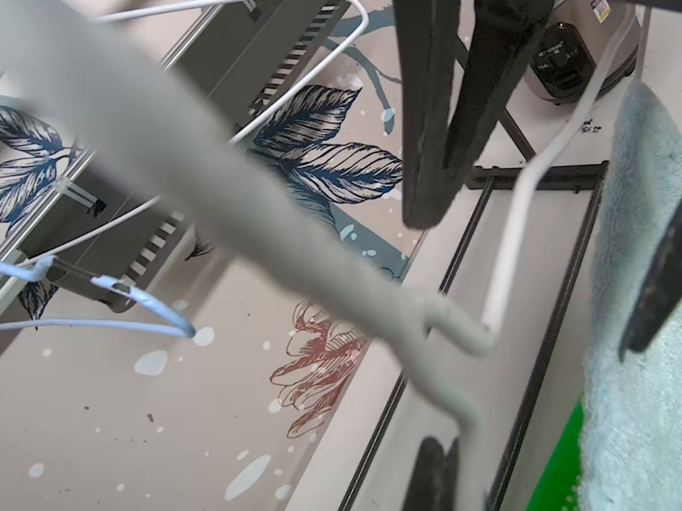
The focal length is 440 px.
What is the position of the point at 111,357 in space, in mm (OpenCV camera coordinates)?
(-253, 106, 607)

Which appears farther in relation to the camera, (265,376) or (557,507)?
(265,376)

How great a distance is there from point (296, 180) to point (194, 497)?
408 mm

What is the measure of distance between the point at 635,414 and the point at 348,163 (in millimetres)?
607

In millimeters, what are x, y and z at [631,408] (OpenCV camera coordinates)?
(97, 49, 138)

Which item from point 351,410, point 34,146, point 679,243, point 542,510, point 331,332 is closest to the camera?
point 679,243

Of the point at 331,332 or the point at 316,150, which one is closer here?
the point at 316,150

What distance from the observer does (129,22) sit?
0.565 meters

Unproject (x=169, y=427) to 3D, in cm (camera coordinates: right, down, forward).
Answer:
(-20.0, 19.5, 64.5)

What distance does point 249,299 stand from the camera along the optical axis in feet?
2.196

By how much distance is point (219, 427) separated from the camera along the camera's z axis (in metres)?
0.672

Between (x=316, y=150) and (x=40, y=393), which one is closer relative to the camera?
(x=40, y=393)

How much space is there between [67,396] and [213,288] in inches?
6.92

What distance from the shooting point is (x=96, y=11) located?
0.550m

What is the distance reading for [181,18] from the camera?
1.917 ft

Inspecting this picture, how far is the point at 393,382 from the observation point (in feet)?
2.048

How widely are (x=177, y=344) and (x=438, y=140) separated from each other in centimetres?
59.1

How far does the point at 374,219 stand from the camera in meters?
0.742

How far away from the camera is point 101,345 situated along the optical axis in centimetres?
60.1

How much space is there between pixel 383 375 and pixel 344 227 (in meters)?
0.218

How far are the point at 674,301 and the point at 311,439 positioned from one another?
70.8 centimetres

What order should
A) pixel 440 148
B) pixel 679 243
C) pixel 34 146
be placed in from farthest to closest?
pixel 34 146, pixel 440 148, pixel 679 243

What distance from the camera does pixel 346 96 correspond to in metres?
0.694
